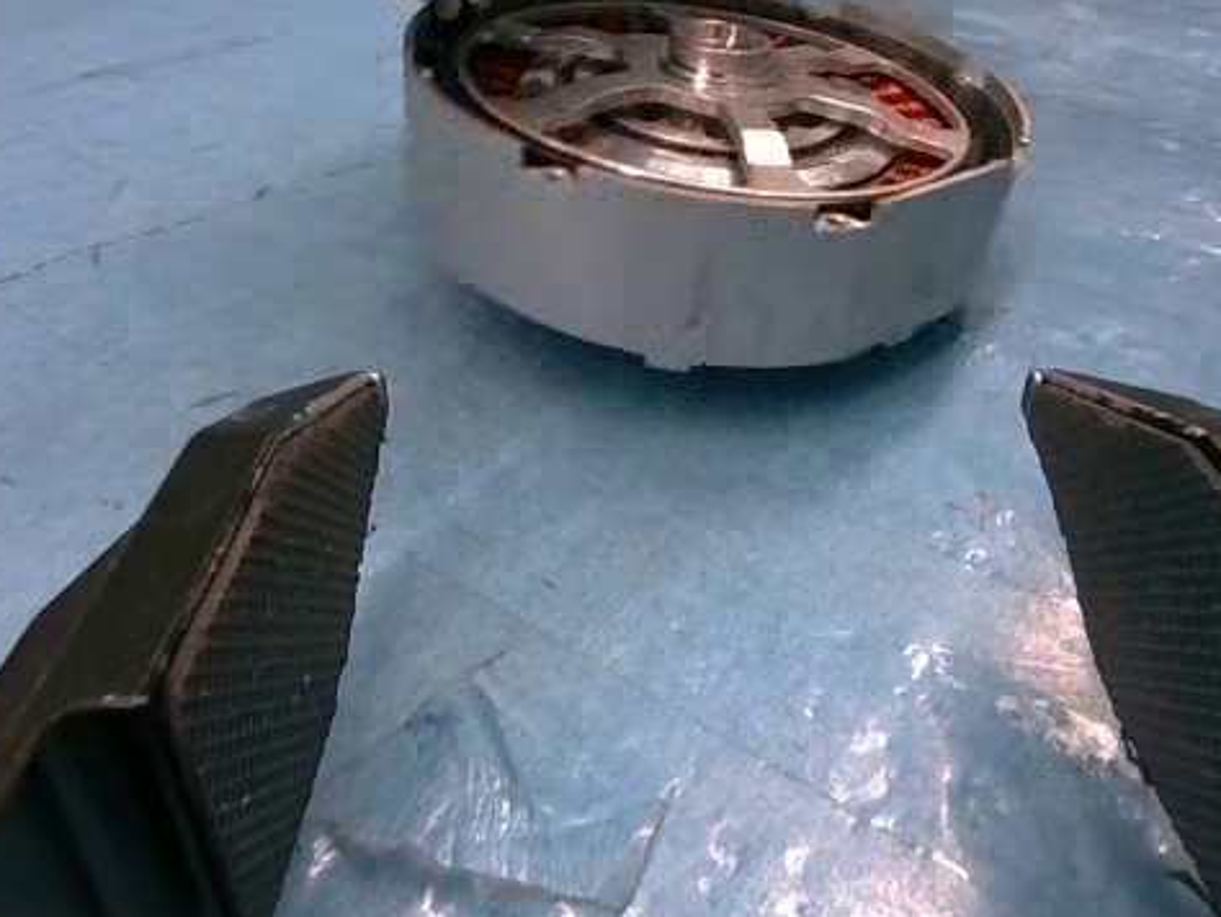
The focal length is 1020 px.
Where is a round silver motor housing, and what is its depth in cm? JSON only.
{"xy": [758, 266], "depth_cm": 12.6}
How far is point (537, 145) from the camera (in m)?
0.132
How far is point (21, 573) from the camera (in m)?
0.119
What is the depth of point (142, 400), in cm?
14.6
